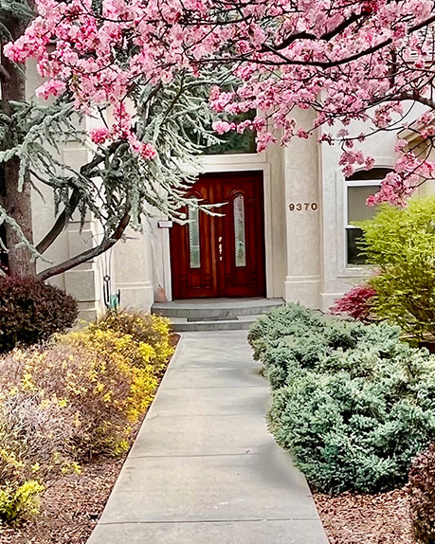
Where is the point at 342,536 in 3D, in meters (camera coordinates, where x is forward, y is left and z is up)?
(4.06, -0.73, -1.56)

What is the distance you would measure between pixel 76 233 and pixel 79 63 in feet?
25.1

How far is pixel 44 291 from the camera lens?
1001cm

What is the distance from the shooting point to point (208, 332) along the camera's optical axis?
45.8ft

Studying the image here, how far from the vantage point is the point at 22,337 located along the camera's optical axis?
960cm

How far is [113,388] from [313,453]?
207 centimetres

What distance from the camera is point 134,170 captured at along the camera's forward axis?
9712mm

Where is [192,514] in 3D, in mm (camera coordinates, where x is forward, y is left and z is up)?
(4380, 158, -1549)

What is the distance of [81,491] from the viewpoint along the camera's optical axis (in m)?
5.03

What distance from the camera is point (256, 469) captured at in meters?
5.31

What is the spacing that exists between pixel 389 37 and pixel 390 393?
7.93 feet

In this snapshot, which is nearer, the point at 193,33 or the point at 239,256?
the point at 193,33

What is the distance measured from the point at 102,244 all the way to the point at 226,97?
414 centimetres

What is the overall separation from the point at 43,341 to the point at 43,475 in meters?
4.89

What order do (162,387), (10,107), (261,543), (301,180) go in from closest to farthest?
(261,543) < (162,387) < (10,107) < (301,180)

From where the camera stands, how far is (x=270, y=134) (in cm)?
669

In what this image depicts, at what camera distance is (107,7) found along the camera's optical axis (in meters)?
4.89

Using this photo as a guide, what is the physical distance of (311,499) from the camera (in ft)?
15.3

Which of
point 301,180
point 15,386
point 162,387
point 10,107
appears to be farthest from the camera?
point 301,180

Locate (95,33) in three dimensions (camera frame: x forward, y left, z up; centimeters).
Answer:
(479, 81, 155)

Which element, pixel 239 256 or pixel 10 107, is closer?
pixel 10 107

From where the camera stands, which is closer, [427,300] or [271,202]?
[427,300]

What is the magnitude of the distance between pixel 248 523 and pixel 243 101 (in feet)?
12.3
